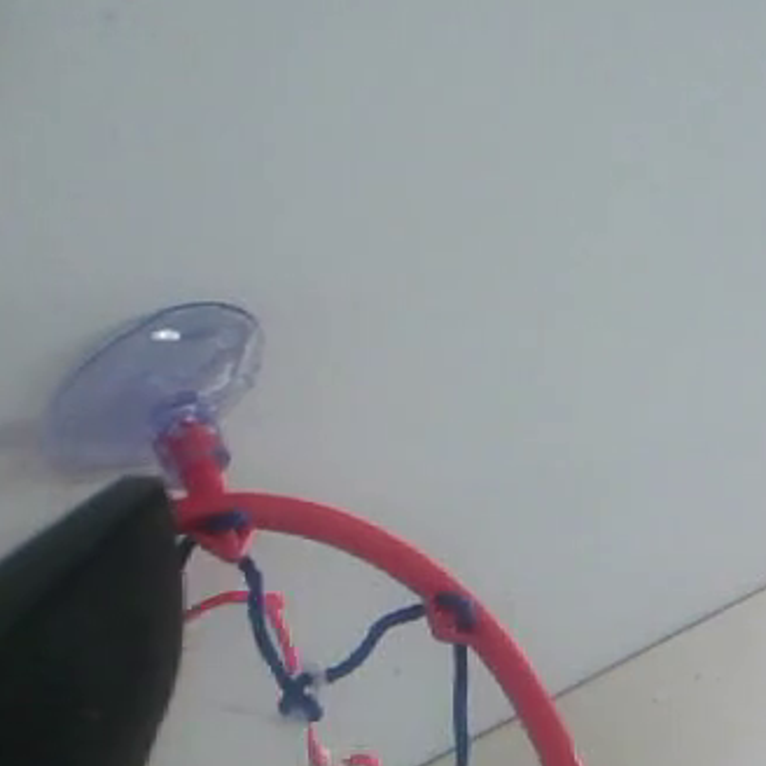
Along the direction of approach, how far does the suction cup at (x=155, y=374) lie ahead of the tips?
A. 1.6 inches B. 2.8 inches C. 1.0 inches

B

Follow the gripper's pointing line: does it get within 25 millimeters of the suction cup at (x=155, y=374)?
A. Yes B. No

B

